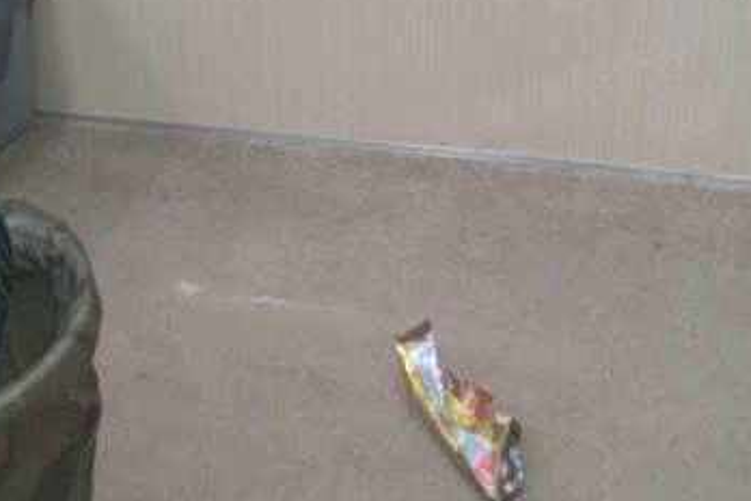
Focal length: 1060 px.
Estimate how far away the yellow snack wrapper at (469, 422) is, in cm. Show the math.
Real size ≈ 19.1 cm
Edge pixels: (396, 335), (522, 485)
Size in the image = √((522 − 396)² + (485 − 335)²) = 196 px
Depth = focal length × real size ÷ size in the image = 1060 × 19.1 ÷ 196 = 103.3 cm
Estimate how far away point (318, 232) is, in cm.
137.0
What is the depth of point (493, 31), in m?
1.531
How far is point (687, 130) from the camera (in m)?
1.517
